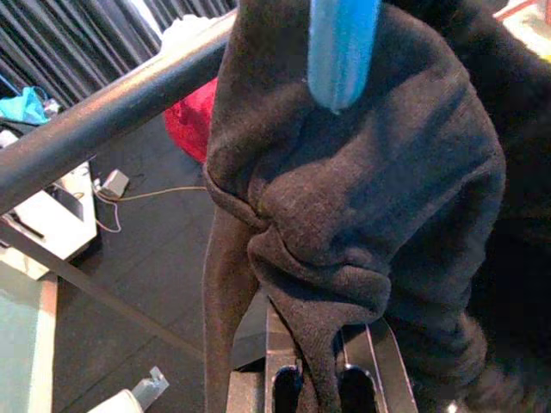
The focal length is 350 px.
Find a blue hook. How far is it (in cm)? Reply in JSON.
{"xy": [343, 42], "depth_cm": 6.0}
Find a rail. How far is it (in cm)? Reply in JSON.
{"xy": [111, 107], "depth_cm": 14.7}
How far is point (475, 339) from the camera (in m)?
0.103
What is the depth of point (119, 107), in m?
0.148
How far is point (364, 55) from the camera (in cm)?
6.2
